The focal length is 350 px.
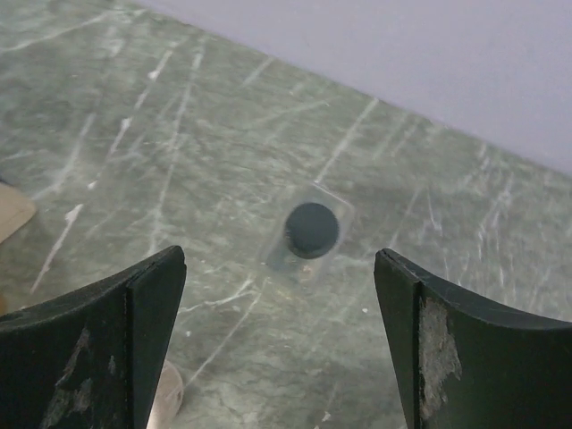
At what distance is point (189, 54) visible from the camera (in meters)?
0.449

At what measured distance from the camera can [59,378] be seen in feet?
0.232

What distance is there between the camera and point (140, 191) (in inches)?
15.48

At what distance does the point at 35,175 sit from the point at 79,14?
0.220 metres

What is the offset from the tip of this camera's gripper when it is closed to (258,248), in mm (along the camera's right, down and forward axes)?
(-35, 24, 245)

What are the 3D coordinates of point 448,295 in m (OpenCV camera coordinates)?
(0.040, 0.021, 0.090)

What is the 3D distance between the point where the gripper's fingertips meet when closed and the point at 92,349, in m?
0.082

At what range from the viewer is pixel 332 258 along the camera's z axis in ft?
1.323

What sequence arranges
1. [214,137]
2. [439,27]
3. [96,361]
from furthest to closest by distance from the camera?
[214,137] > [439,27] > [96,361]

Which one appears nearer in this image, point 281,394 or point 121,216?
point 281,394

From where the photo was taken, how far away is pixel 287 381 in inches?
14.23

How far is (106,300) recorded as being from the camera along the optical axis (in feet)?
0.291

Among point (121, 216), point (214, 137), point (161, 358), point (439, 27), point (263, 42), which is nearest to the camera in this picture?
point (161, 358)

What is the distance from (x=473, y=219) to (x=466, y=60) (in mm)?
191

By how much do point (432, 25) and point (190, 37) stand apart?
0.973 feet

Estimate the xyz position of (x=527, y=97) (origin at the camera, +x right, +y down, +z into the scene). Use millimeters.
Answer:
(262, -127, 387)

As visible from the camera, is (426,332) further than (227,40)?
No

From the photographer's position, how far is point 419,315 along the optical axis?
96 mm

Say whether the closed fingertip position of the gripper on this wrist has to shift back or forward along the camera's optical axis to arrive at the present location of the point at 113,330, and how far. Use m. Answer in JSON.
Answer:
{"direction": "back", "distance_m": 0.058}

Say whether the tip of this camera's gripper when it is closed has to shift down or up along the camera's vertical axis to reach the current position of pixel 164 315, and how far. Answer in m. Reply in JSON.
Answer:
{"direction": "down", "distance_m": 0.021}

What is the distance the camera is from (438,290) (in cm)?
9.3

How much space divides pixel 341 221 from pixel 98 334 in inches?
13.80

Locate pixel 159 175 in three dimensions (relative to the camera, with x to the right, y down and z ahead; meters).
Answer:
(-0.152, -0.042, 0.401)

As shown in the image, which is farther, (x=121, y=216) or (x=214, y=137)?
(x=214, y=137)

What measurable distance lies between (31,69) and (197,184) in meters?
0.244

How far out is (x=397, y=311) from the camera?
116 mm

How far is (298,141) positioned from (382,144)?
0.109 m
